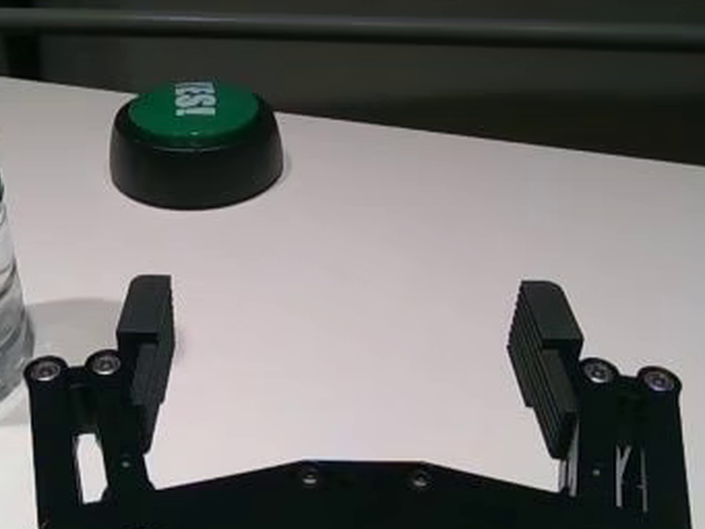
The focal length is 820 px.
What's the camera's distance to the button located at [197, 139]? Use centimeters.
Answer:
36.0 centimeters.
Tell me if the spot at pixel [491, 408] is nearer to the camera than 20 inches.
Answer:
Yes.
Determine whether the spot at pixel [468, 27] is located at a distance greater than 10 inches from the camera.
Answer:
Yes.
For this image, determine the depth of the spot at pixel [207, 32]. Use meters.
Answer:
0.724 meters.
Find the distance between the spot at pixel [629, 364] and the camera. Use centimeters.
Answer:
30.2 centimeters.
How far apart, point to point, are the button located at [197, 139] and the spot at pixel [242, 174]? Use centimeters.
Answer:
2.8 centimeters.
